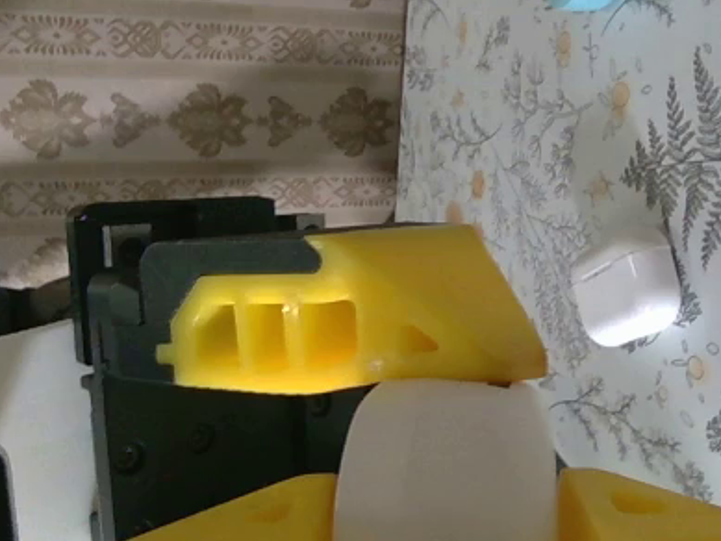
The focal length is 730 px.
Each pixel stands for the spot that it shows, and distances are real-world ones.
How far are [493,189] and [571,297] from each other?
0.11 meters

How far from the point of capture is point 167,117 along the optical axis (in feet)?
2.18

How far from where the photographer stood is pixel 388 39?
2.226ft

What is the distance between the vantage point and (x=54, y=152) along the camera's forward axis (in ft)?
2.15

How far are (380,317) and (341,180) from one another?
620 mm

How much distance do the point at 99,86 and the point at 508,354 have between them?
2.011 ft

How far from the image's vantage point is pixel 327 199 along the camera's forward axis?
727 millimetres

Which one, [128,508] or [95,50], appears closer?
[128,508]

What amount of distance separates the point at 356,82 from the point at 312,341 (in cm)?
60.0

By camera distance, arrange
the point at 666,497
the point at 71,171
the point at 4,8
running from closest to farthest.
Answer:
1. the point at 666,497
2. the point at 4,8
3. the point at 71,171

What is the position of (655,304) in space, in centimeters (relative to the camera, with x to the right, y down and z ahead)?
(11.5, 1.4, 27.3)

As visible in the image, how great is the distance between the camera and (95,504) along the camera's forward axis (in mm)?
167

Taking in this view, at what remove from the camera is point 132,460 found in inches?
6.02

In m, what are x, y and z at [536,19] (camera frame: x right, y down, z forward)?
(0.095, -0.136, 0.376)

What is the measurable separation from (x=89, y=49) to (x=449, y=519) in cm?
63.4

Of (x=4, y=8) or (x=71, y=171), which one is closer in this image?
(x=4, y=8)

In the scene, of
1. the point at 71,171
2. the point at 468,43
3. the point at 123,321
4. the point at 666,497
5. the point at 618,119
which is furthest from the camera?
the point at 71,171

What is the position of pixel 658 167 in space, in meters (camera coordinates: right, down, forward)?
(0.123, -0.042, 0.285)

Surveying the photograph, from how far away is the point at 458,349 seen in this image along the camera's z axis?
106 mm

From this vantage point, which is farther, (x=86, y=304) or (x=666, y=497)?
(x=86, y=304)

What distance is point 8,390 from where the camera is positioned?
0.15 meters

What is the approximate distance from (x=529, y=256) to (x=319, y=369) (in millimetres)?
306

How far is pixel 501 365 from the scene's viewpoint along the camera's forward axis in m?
0.11
